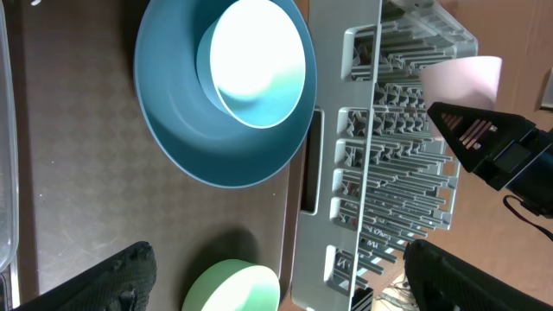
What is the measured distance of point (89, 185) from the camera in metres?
0.23

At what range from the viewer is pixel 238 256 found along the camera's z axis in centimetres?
35.6

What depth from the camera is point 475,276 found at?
64 mm

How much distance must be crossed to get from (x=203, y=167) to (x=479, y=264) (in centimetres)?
87.4

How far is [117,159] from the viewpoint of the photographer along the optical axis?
0.24 meters

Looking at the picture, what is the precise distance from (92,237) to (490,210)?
901 millimetres

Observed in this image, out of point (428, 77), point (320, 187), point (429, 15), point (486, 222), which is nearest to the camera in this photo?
point (428, 77)

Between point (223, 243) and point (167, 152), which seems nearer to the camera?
point (167, 152)

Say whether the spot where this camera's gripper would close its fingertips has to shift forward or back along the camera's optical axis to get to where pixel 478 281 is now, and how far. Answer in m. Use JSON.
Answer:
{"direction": "back", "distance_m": 0.033}

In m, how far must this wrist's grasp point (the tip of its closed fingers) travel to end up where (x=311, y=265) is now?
0.35

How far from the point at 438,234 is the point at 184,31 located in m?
0.90

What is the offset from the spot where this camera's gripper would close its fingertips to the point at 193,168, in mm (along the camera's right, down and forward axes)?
(-73, -23, 151)

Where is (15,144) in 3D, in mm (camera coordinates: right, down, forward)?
(-179, -8, 188)

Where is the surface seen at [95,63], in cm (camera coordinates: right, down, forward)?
(-14.3, -7.2, 21.7)

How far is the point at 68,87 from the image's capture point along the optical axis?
207 mm

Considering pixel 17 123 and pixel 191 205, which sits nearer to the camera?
pixel 17 123

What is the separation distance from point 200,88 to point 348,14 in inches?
7.94

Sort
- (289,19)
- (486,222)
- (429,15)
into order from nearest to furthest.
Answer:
(289,19)
(429,15)
(486,222)

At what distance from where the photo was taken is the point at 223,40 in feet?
0.92

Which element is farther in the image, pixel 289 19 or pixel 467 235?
pixel 467 235

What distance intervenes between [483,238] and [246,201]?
758 mm

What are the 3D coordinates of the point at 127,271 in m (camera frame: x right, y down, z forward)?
(-0.043, 0.033, 0.080)

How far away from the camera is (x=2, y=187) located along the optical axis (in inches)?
4.63

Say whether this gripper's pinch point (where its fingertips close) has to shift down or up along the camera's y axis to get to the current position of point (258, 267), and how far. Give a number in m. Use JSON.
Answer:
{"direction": "down", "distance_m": 0.092}

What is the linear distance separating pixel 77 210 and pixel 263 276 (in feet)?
0.68

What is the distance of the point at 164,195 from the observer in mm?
274

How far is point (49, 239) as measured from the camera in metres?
0.21
